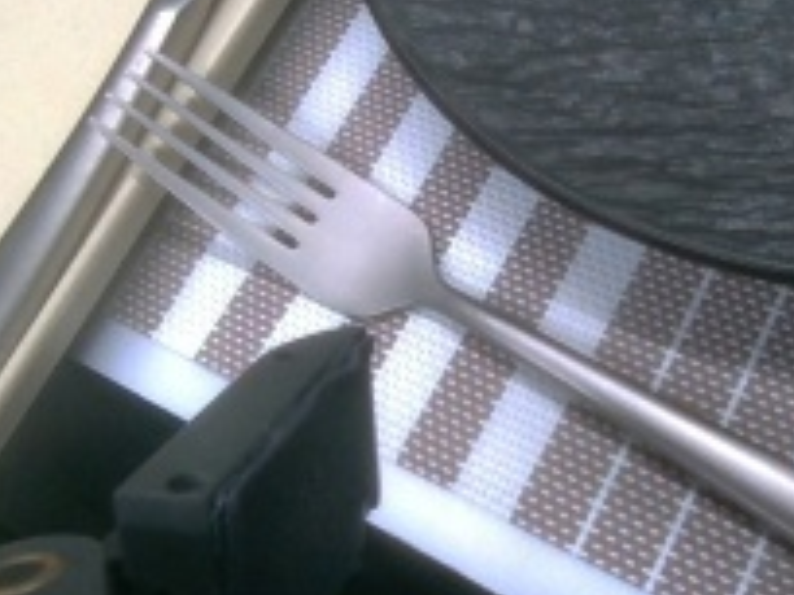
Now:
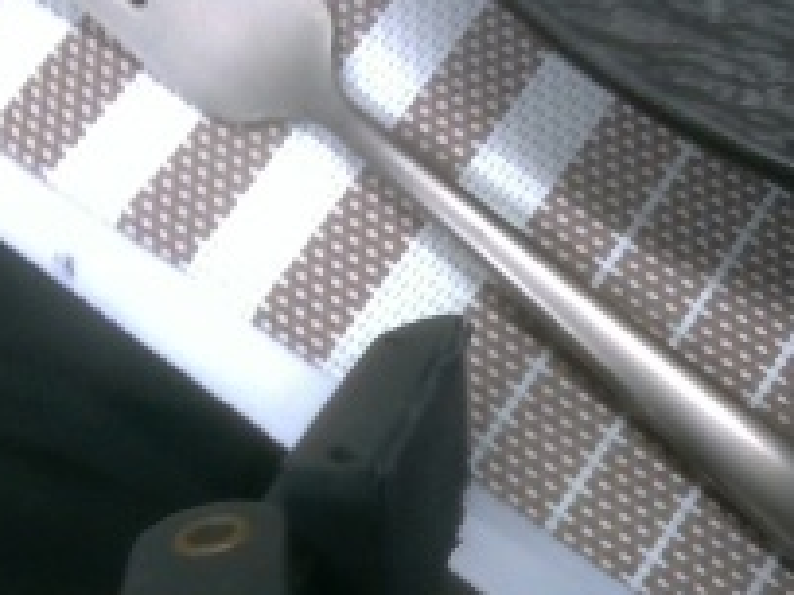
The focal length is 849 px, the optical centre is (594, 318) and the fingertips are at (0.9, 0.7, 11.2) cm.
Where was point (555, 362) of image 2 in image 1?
[632, 455]
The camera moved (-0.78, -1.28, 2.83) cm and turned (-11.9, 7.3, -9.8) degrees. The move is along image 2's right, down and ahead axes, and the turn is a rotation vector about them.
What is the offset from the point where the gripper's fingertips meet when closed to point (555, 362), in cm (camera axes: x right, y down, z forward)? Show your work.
Same point in image 1: (632, 455)
Lens distortion: small
Without the rotation = (632, 455) rotated by (11.9, -7.3, 9.8) degrees = (515, 273)
Parallax in y = 273 - 362 = -89 px
Pixels from centre = 273 - 318 = -45 px
Depth = (focal length * move down - pixels from centre * move ahead) / parallax = (849 * (-1.28) - (-45) * 2.83) / (-89) = (-1086.72 - (-127.35)) / (-89) = -959.37 / (-89) = 10.8 cm
Right of the camera = (x - centre x) * depth / focal length = (555 - 594) * 10.8 / 849 = -0.5 cm
Down from the camera = (y - centre y) * depth / focal length = (362 - 318) * 10.8 / 849 = 0.6 cm
Offset = (right, down, depth) - fingertips = (-0.5, 0.6, 10.8) - (0.9, 0.7, 11.2) = (-1.4, -0.1, -0.4) cm
If I closed now, would that point be between the fingertips? yes
